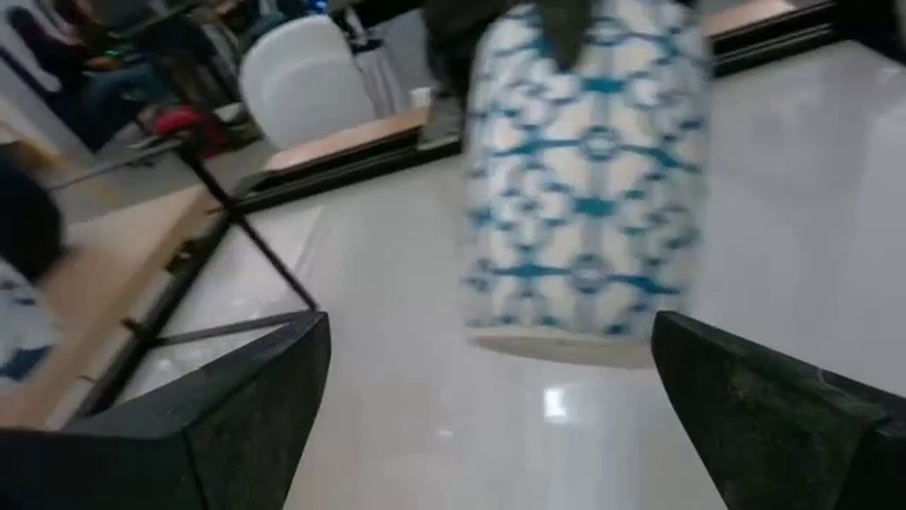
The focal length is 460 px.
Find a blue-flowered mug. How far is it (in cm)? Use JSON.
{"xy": [586, 149], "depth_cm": 13.1}
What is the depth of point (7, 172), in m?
0.300
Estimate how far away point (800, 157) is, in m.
0.349
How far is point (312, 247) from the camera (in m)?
0.517
